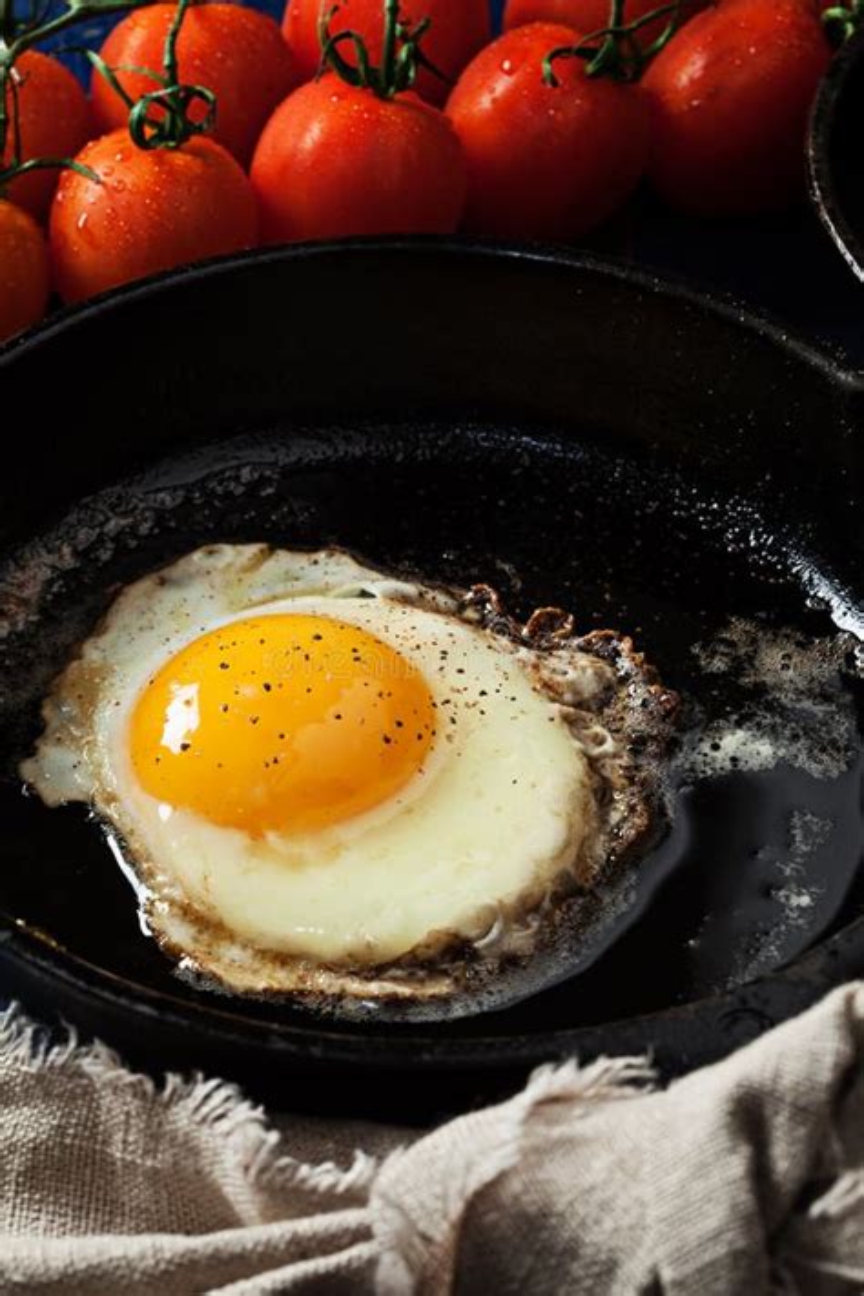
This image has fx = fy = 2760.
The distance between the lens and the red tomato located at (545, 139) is 22 inches.
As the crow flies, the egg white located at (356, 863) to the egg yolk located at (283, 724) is 1 inch.
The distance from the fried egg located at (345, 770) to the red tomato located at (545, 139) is 7 inches.
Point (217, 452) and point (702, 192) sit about 5 inches from each other.
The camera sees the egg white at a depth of 17 inches.
